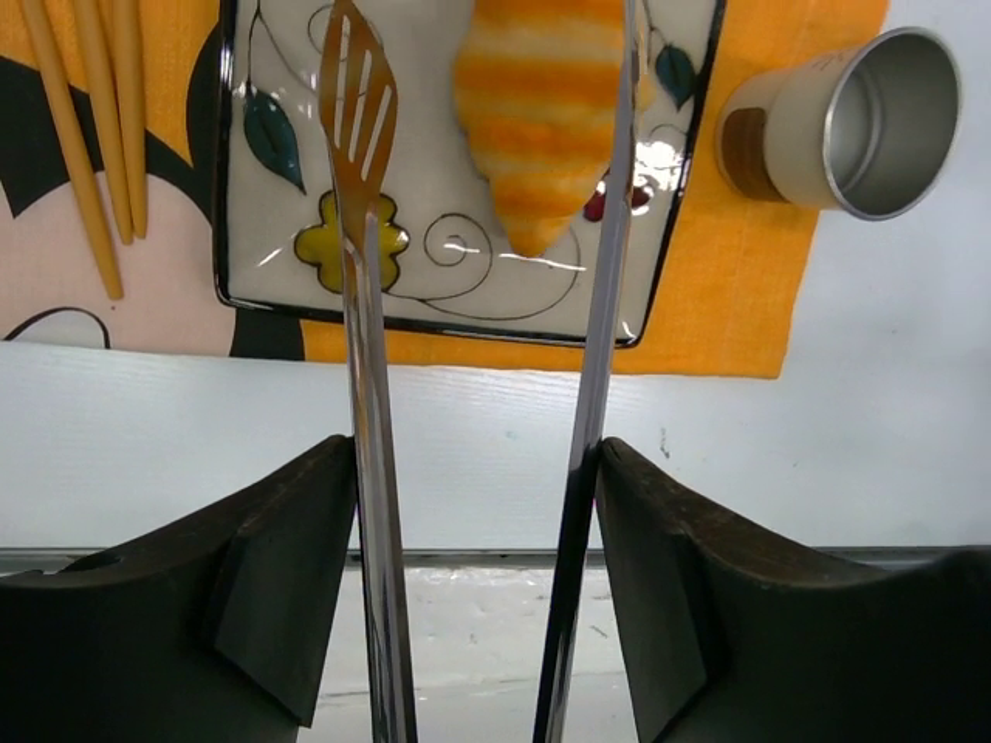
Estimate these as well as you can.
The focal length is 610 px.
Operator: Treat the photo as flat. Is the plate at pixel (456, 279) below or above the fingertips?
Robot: In the photo, the plate at pixel (456, 279) is above the fingertips.
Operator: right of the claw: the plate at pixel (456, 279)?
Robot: No.
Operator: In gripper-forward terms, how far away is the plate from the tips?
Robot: 0.137 m or so.
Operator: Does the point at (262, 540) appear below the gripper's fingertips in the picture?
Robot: Yes.
